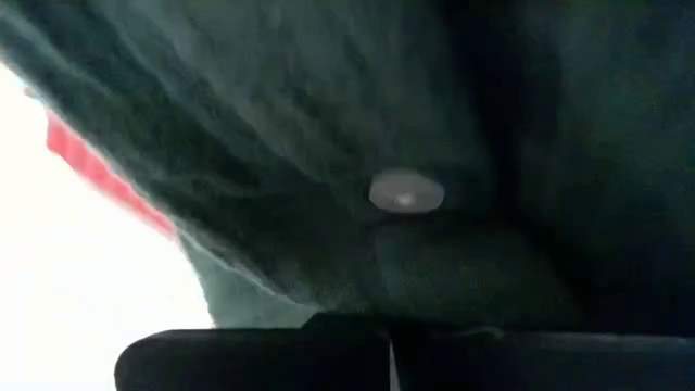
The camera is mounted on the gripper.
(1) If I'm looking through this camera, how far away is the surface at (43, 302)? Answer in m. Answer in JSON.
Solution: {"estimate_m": 0.297}
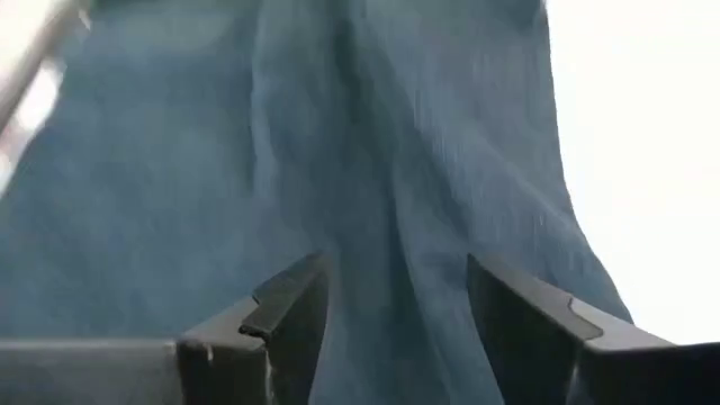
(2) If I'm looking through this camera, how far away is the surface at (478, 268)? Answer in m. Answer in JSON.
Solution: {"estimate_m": 0.096}
